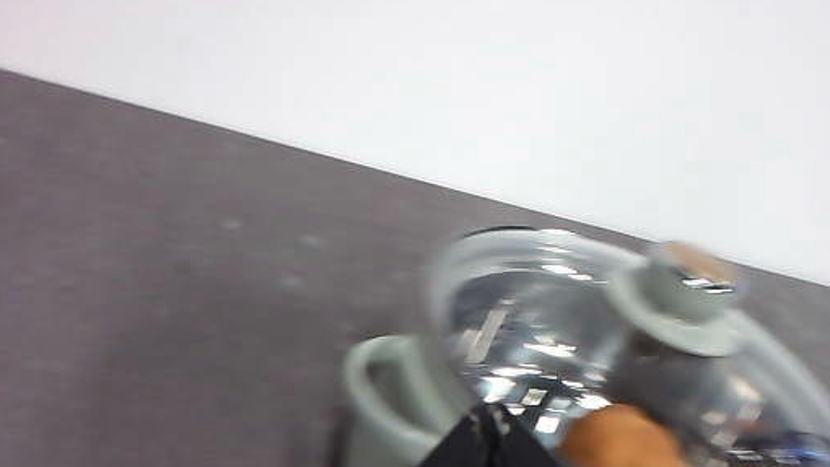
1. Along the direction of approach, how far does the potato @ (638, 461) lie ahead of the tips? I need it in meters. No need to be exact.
0.19
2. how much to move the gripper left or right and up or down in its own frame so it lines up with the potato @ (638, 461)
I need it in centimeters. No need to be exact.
7 right; 14 down
